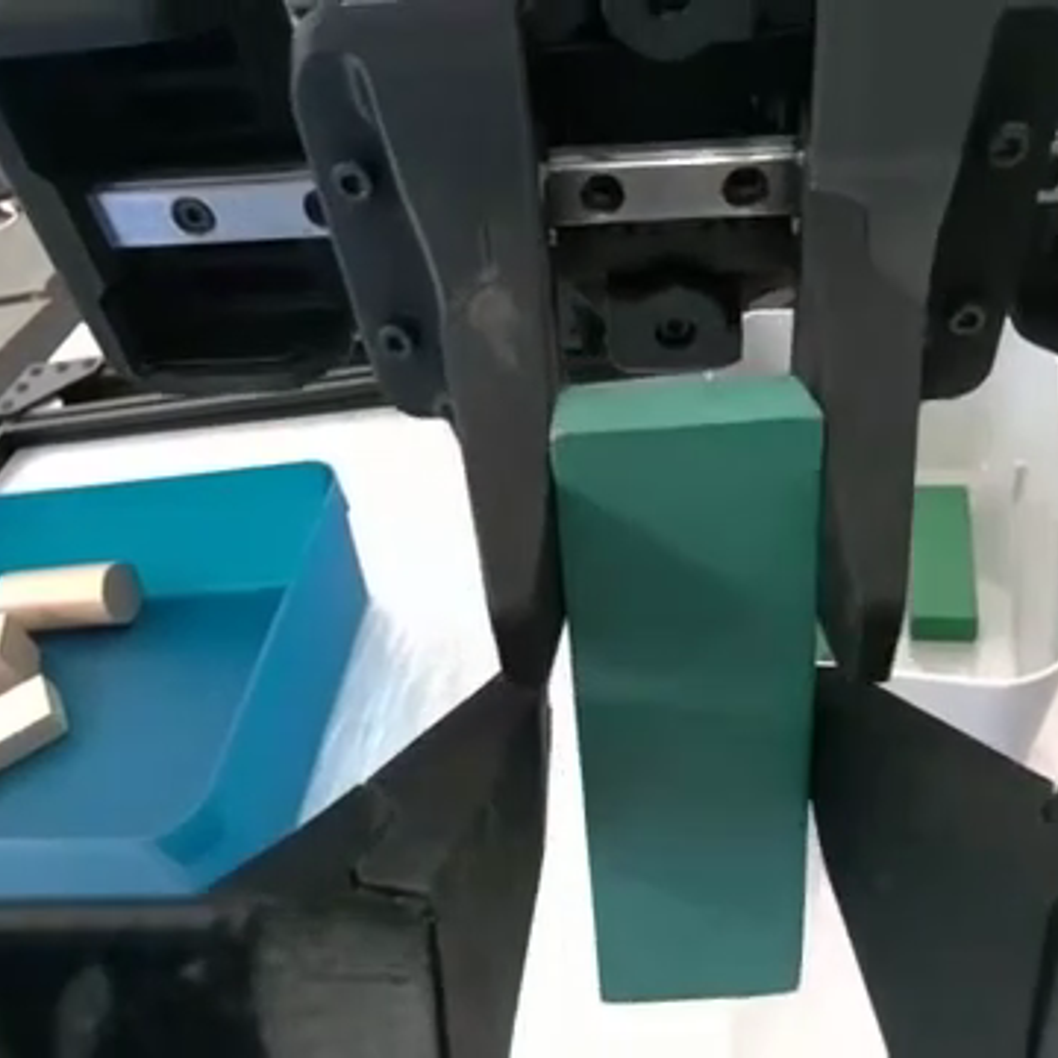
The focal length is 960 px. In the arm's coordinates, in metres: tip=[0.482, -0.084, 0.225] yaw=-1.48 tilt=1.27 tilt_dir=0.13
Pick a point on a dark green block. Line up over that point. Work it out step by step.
Dark green block: pixel (692, 677)
Where the gripper would land: (681, 703)
Gap right in the picture ≈ 0.001 m
Gap up in the picture ≈ -0.006 m (measured in the arm's xy plane; from this camera angle, the point appears above the landing spot)
Picture right, in the arm's axes = (cos(yaw), sin(yaw)) = (cos(-1.48), sin(-1.48)) = (0.091, -0.996)
Picture up, in the arm's axes = (-sin(yaw), cos(yaw)) = (0.996, 0.091)
Move = gap right * picture right + gap up * picture up = 0.001 * (0.091, -0.996) + (-0.006) * (0.996, 0.091) = (-0.006, -0.002) m
Target = tip + move = (0.482, -0.084) + (-0.006, -0.002) = (0.476, -0.086) m
Length of the move = sqrt((-0.006)^2 + (-0.002)^2) = 0.006 m
Lined up before moving (within 0.02 m)? 0.006 < 0.02, so yes
